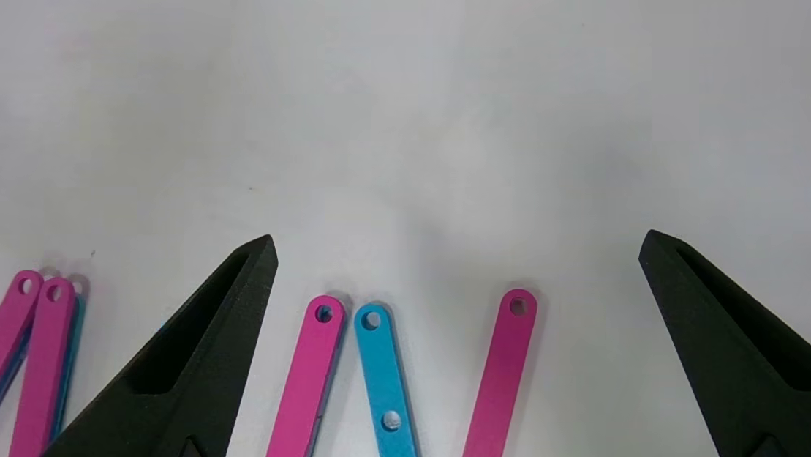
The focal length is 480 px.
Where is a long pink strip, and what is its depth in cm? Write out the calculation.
Position in the image: (55, 297)
Edges: (21, 396), (57, 402)
Size in the image = √((57 - 21)² + (402 - 396)²) = 36 px
True size ≈ 2.0 cm
Depth = focal length · true size / size in the image = 480 · 2.0 / 36 = 26.7 cm
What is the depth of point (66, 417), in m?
0.265
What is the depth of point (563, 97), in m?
0.252
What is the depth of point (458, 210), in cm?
25.1
